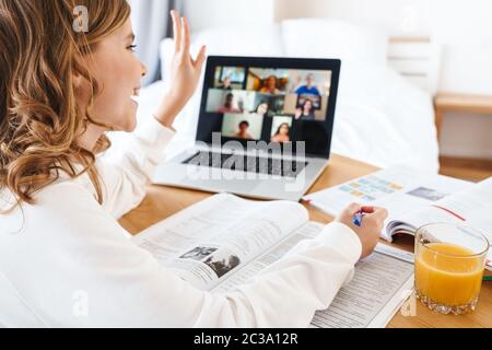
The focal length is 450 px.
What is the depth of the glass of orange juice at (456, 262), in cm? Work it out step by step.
Endpoints: (451, 223), (451, 313)
Physical span ≈ 11.0 cm
Span in pixels = 313 − 223 = 90 px
Depth = focal length × physical span ÷ span in pixels = 450 × 11.0 ÷ 90 = 55.0 cm
